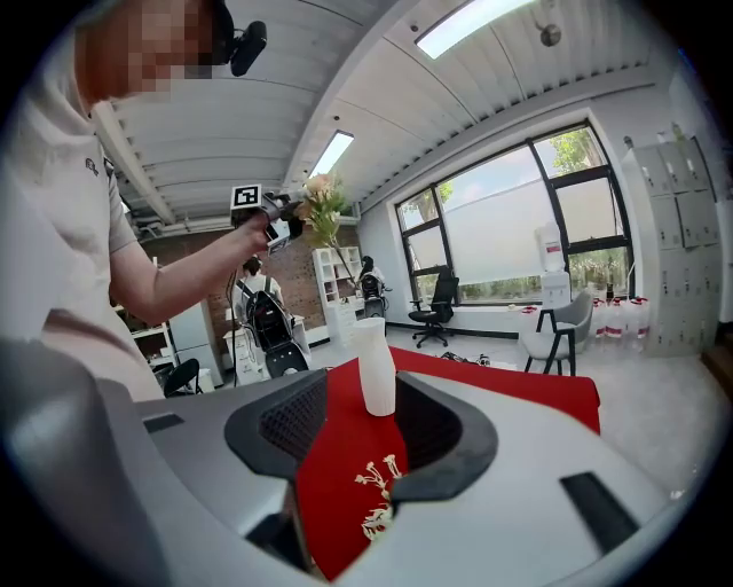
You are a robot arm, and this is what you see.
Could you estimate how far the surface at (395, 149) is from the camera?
2.12 metres
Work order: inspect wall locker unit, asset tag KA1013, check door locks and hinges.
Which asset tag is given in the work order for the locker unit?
The asset tag given is KA1013.
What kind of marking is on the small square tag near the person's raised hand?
It has a black-and-white blocky pattern, like a fiducial marker.
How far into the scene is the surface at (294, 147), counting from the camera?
1.65 metres
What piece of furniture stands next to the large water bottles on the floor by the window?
A light grey chair with dark legs stands next to the bottles.
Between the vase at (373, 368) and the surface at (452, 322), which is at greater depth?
the surface at (452, 322)
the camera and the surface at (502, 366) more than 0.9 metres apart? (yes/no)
yes
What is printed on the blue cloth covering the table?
The cloth is red, with no visible print.
